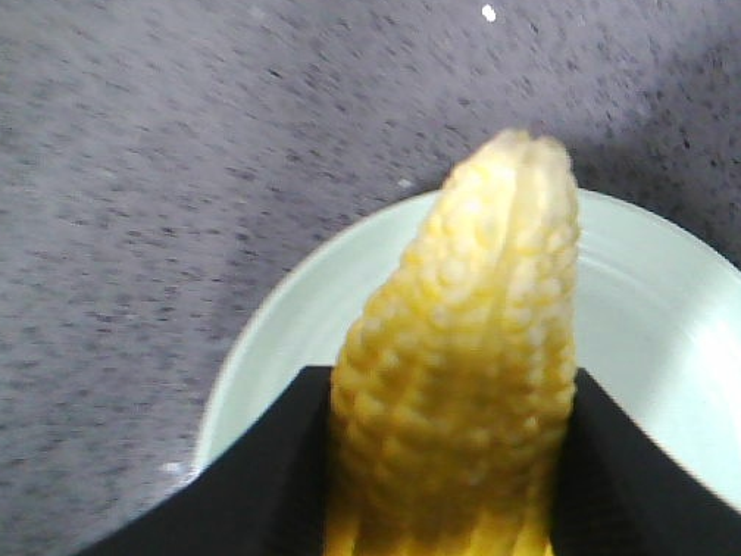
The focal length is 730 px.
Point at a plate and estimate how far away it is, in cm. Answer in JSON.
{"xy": [690, 349], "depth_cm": 23.8}
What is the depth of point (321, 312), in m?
0.23
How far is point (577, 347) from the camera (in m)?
0.24
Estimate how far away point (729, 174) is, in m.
0.25
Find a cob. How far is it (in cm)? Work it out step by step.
Position in the image: (452, 394)
Edges: (337, 364), (572, 388)
Apparent size = √((572 - 337)² + (388 - 364)²) = 236 px
Actual size ≈ 3.4 cm
Distance from the camera = focal length · actual size / apparent size = 730 · 3.4 / 236 = 10.5 cm
